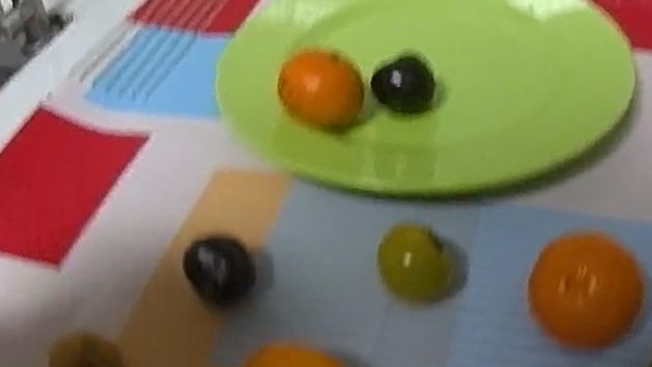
Q: Moving leftward in the image from the orange seen at (583, 283), is the gripper heading away from or toward the dark fruit seen at (220, 269)?
A) toward
B) away from
A: A
Q: With pixel columns counted from the left edge, is the centre column minus the orange seen at (583, 283)'s column negative or positive?
A) positive
B) negative
A: B
